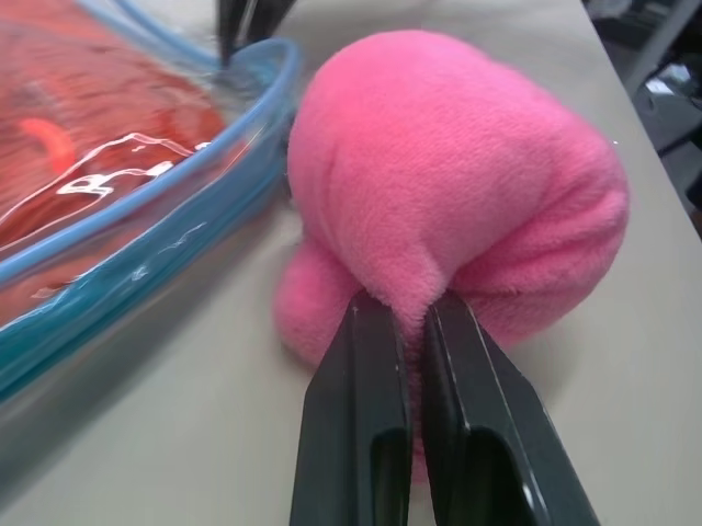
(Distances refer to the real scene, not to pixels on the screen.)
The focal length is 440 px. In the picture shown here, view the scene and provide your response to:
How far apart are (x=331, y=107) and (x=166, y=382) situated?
7.9 cm

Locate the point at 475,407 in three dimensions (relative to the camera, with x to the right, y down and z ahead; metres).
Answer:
(0.017, 0.020, 0.061)

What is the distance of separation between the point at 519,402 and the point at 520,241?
0.036m

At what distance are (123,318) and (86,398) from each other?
0.022 meters

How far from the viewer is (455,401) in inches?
2.43

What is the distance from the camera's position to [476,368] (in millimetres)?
65

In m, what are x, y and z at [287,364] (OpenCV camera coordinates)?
(-0.017, 0.026, 0.114)

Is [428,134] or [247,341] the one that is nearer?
[428,134]

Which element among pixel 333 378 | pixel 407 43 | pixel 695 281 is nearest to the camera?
pixel 333 378

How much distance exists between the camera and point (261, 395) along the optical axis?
0.109 meters

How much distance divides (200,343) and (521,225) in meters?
0.086

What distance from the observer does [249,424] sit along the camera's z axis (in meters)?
0.105

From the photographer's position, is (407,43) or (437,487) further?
(407,43)

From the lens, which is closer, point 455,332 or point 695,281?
point 455,332

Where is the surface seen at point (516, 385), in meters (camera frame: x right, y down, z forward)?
(0.024, 0.018, 0.063)

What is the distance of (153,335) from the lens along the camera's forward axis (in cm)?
11.6

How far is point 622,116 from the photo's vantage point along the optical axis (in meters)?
0.216

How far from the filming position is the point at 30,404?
0.102 metres

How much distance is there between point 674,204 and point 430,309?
160 millimetres

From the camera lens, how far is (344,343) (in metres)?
0.070

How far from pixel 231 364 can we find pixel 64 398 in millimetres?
40

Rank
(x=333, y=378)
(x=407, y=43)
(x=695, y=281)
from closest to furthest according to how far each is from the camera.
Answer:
(x=333, y=378), (x=407, y=43), (x=695, y=281)

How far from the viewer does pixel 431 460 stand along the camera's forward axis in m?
0.070
